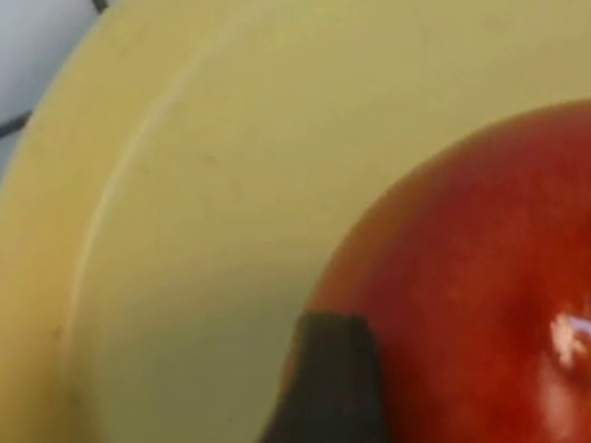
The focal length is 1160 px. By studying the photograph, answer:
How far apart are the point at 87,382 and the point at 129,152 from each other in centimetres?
4.0

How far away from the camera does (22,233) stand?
0.626 ft

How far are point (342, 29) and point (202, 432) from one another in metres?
0.075

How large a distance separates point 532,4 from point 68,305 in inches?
3.84

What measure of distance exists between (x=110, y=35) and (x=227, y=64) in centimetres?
2.2

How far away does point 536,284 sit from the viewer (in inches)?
4.07

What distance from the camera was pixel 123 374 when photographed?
0.639ft

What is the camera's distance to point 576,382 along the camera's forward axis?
0.327ft

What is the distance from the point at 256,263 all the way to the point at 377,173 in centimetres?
2.6

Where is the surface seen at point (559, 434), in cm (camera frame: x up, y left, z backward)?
(-1.7, -2.1, -9.7)

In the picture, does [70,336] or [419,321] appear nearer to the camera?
[419,321]

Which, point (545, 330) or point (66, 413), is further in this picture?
point (66, 413)

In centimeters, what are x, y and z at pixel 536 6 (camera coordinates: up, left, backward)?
(3.9, -4.3, -20.7)

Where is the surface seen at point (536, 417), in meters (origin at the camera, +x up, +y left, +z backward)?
(-0.016, -0.020, -0.097)

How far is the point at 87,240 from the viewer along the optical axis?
0.656 ft

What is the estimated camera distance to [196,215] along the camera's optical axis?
20.1 centimetres

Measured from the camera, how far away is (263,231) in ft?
0.656

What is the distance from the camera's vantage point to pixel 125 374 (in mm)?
195

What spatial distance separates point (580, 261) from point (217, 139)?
109mm

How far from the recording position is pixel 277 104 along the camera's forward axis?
20.6 centimetres

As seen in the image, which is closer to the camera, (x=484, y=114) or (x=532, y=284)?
(x=532, y=284)
